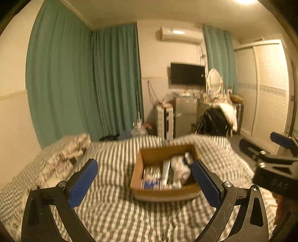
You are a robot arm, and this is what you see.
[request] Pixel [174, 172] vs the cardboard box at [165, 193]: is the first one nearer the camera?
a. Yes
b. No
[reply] b
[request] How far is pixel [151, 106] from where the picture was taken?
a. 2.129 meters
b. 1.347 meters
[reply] a
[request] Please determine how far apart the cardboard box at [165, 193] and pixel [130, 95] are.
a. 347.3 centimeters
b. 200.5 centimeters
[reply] b
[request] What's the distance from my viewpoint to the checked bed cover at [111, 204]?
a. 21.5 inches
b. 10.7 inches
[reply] b
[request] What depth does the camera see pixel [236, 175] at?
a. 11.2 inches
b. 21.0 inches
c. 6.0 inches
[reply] a
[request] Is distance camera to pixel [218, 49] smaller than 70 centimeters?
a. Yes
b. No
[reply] b
